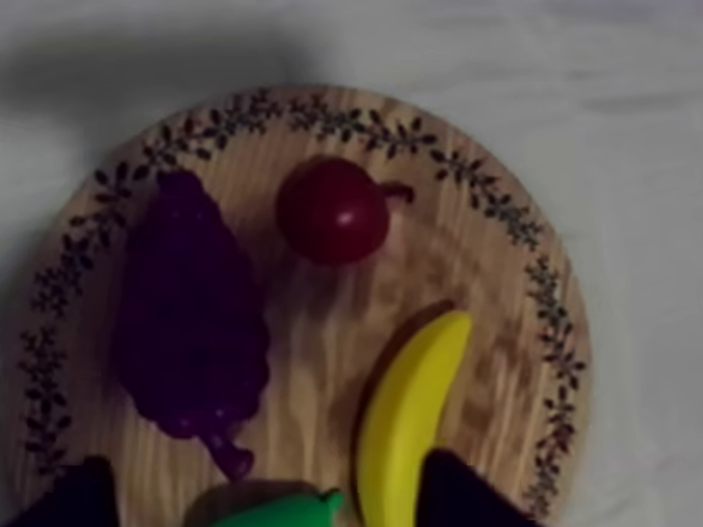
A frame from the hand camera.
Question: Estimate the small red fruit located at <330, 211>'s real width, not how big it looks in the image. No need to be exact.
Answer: 5 cm

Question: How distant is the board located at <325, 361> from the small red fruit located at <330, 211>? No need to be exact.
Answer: 8 cm

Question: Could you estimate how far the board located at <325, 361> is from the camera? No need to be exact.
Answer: 32 cm

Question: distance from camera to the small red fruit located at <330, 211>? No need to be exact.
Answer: 28 cm

